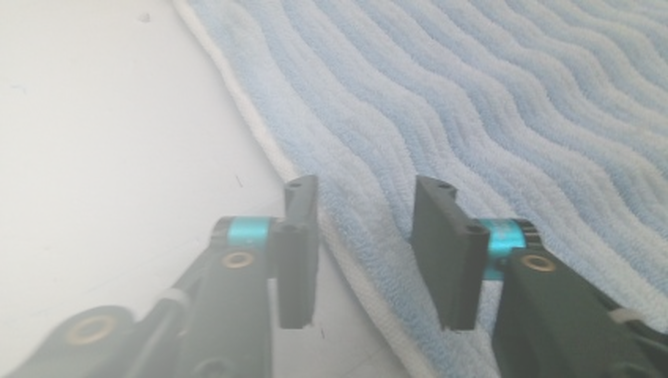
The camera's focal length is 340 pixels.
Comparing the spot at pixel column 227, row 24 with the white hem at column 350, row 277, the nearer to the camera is the white hem at column 350, row 277.
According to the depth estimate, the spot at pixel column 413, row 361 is 4in from the camera.
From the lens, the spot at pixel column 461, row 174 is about 5in away.
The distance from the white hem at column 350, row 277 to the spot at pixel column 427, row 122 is 3in.
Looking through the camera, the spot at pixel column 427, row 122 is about 6in away.
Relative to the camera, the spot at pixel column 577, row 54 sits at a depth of 7in.
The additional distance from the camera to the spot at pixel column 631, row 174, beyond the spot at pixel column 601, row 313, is 3in.
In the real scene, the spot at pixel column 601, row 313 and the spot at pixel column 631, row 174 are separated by 4in, point to point.
